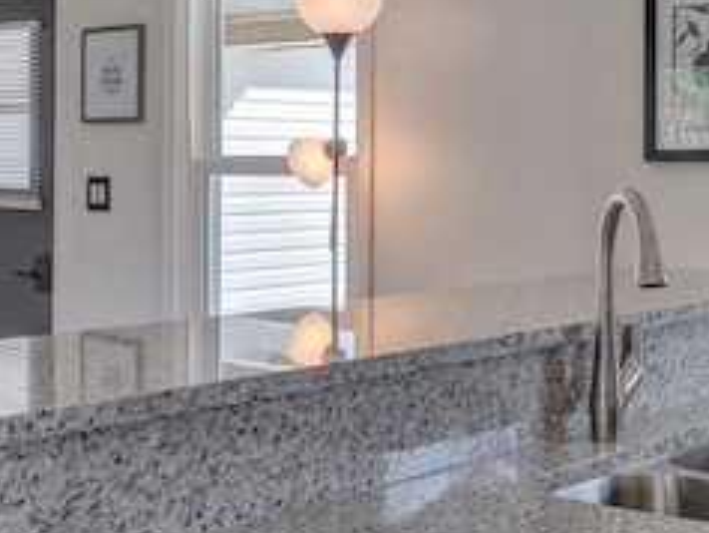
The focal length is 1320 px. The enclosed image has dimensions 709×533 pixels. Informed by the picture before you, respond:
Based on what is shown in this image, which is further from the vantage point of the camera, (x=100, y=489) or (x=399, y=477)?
(x=399, y=477)

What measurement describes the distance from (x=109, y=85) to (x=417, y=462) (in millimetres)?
2909

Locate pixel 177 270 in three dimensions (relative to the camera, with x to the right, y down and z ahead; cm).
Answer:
(-55, 1, 424)

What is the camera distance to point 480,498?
1.73 meters

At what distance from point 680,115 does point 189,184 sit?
1.72m

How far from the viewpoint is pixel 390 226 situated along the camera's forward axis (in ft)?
12.0

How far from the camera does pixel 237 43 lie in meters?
4.12

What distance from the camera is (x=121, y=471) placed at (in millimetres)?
1496

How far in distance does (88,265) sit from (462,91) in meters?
1.67

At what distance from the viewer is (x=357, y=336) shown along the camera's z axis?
6.21ft

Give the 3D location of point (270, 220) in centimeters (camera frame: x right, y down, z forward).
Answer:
(-25, -14, 405)

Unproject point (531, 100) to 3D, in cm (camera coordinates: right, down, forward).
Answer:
(45, -42, 334)

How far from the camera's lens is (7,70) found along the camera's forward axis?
16.1 ft

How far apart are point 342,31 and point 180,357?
1783 mm

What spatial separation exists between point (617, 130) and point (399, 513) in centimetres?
174

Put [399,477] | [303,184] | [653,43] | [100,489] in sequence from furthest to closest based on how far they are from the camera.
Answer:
[303,184] > [653,43] > [399,477] > [100,489]

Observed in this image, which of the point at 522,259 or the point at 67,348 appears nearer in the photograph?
the point at 67,348

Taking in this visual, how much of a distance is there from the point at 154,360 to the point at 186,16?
266cm

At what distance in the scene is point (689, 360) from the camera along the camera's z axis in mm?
2400

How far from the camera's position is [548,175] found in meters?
3.32

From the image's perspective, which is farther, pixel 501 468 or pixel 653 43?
pixel 653 43

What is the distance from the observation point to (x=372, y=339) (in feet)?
6.11

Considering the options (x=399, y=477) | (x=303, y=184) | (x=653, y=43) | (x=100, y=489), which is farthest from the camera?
(x=303, y=184)
